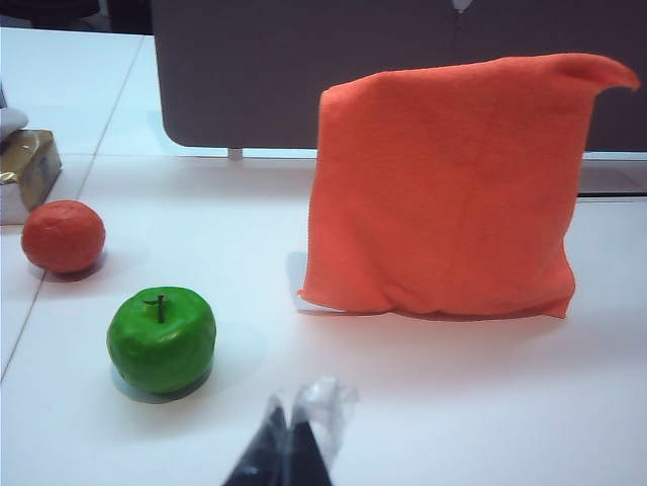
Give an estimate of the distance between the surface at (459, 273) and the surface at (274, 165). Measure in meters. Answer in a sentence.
The Euclidean distance from the surface at (459, 273) to the surface at (274, 165) measures 0.384 meters.
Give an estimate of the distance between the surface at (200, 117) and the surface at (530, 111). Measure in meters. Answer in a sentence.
The Euclidean distance from the surface at (200, 117) to the surface at (530, 111) measures 0.462 meters.
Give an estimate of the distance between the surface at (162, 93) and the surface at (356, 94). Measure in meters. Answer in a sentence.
The Euclidean distance from the surface at (162, 93) to the surface at (356, 94) measures 0.391 meters.
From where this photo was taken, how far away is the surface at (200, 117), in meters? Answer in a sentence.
The surface at (200, 117) lies at roughly 0.669 meters from the camera.
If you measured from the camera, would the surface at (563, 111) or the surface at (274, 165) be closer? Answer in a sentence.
For the surface at (563, 111) versus the surface at (274, 165), closer to the camera is the surface at (563, 111).
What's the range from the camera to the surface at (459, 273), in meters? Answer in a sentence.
The range from the camera to the surface at (459, 273) is 0.443 meters.
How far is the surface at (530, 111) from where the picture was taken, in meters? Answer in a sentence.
The surface at (530, 111) sits 0.382 meters from the camera.
